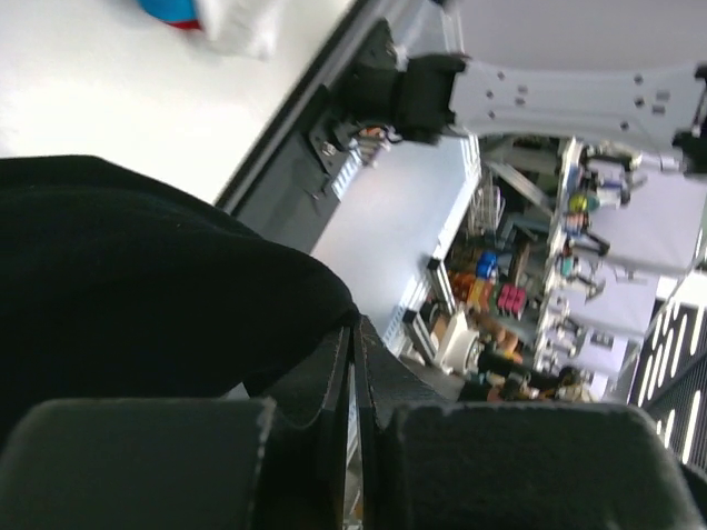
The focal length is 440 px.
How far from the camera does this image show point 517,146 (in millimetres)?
2469

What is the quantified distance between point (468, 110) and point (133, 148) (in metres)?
0.291

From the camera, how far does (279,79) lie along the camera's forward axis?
422 millimetres

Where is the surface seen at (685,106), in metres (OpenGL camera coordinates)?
(0.242, 0.116, -0.315)

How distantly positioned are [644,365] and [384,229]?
3561 millimetres

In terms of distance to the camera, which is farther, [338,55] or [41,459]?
[338,55]

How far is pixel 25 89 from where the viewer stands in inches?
9.90

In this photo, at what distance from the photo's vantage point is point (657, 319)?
126.39 inches

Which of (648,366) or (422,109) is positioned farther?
(648,366)

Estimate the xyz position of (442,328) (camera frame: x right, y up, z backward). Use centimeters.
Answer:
(21.9, -15.5, -106.4)

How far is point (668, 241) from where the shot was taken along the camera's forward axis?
9.759 ft

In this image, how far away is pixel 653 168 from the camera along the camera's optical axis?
2.848m

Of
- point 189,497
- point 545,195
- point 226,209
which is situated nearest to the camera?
point 189,497

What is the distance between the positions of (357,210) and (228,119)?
253 millimetres

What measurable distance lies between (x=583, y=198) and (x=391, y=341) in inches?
100.47

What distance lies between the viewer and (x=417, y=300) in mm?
911

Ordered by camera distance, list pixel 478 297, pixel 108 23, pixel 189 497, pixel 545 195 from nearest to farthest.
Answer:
1. pixel 189 497
2. pixel 108 23
3. pixel 545 195
4. pixel 478 297

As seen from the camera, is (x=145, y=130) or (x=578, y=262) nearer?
(x=145, y=130)

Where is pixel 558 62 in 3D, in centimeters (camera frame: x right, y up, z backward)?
(33.2, 32.7, -70.2)

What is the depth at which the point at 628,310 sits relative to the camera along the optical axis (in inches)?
130.14

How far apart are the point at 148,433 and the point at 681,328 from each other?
3897 mm

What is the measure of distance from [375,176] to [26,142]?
429mm

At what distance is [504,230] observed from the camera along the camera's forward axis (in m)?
3.418
